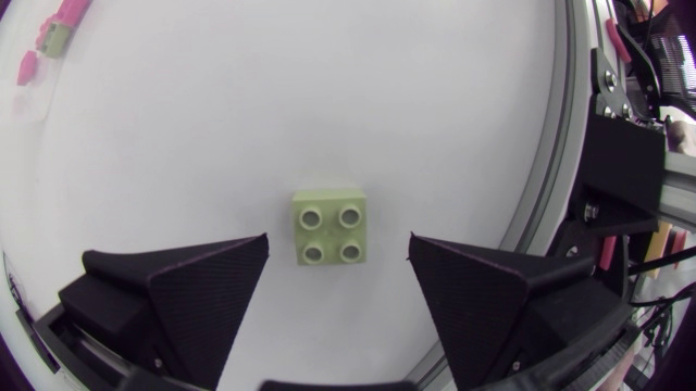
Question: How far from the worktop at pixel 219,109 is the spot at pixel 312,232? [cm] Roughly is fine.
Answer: About 8 centimeters apart.

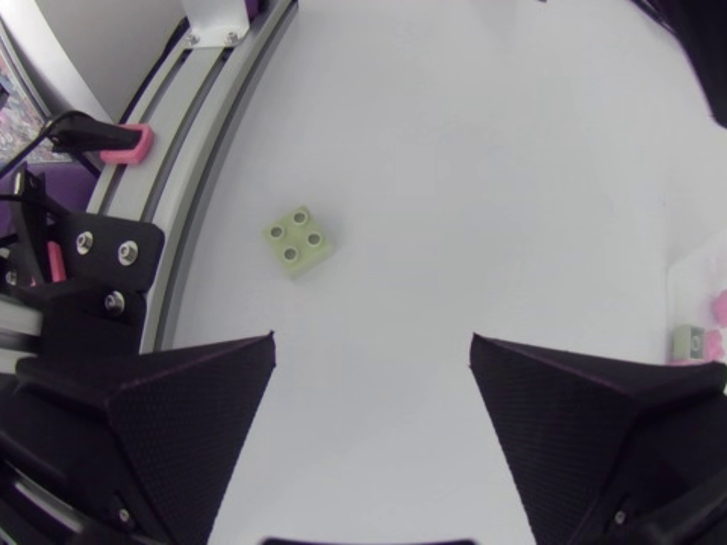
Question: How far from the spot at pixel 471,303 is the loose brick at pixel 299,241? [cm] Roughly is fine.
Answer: About 11 centimeters apart.

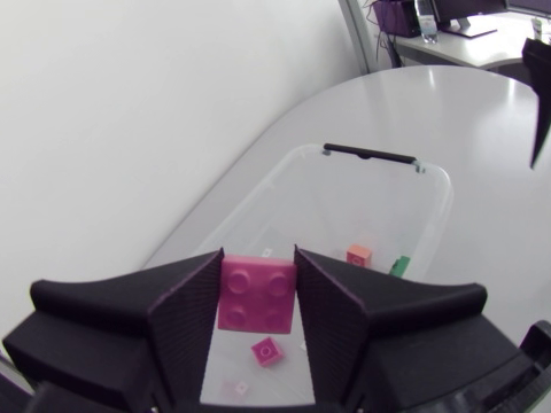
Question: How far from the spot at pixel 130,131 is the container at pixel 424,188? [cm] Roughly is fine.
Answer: About 53 centimeters apart.

